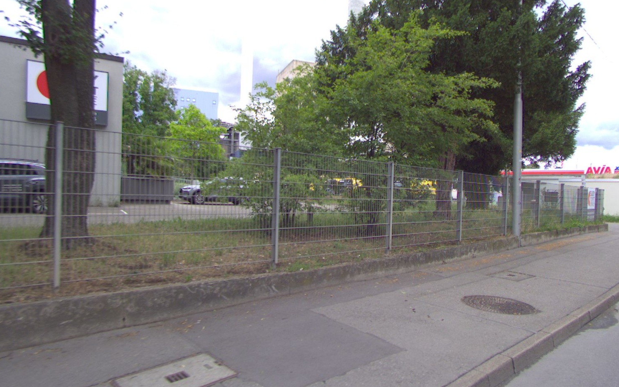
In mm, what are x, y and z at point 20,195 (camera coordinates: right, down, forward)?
(-2500, 22, 3568)

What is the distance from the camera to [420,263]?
737 cm

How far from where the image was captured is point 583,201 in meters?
15.5

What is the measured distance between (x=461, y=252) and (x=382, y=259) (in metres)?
2.63

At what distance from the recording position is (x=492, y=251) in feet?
30.9

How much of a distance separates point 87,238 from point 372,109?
266 inches

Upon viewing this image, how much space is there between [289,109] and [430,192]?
3553 millimetres

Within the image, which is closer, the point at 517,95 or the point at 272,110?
the point at 272,110

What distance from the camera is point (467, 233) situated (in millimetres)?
9815

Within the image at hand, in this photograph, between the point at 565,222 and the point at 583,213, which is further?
the point at 583,213

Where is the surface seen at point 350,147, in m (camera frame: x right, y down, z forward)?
(1.00, -1.05, 9.90)

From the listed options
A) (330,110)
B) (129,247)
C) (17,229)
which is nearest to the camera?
(129,247)

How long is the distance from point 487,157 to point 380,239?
14.2 m

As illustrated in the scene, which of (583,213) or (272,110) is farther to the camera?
(583,213)

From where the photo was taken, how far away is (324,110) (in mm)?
9018

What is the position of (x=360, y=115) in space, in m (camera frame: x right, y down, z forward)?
(1.09, -1.58, 8.74)

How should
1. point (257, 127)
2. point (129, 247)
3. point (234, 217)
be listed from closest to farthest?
point (129, 247), point (257, 127), point (234, 217)

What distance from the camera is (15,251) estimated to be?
458 cm

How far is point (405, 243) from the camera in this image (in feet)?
25.9

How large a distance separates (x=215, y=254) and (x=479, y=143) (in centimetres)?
1725

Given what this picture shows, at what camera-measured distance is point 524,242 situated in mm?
10741

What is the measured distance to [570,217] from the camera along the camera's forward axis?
47.0 ft

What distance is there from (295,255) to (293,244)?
3.63 feet
